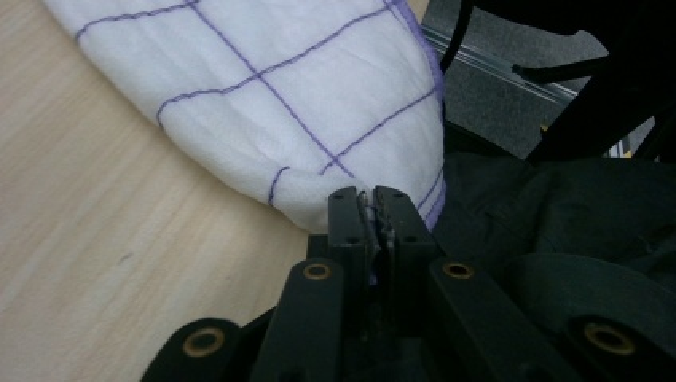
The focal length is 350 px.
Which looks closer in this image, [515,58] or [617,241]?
[617,241]

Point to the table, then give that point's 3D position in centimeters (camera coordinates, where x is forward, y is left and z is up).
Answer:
(72,239), at (10.1, 7.8, -1.4)

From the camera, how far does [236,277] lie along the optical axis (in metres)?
0.108

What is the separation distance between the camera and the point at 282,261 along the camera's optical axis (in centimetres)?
11.3

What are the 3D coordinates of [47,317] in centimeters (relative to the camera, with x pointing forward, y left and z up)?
(9.2, 7.8, -3.4)

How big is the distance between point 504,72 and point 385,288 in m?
1.284

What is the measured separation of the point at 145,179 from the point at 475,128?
1.044 metres

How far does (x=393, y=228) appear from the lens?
0.080 meters

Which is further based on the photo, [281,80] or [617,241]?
[617,241]

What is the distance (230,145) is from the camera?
0.327 feet

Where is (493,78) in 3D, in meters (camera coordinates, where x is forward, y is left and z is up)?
(1.137, -0.512, 0.372)

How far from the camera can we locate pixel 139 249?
0.105 metres

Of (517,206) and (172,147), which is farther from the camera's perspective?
(517,206)

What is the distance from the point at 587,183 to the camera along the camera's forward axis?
0.252 metres

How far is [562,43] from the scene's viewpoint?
1318mm

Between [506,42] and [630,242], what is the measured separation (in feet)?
4.087

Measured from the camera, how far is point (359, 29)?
0.145 m

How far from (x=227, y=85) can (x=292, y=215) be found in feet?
0.165

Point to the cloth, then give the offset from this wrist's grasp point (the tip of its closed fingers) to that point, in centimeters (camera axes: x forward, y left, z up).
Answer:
[278,88], offset (0.6, 3.0, 4.3)
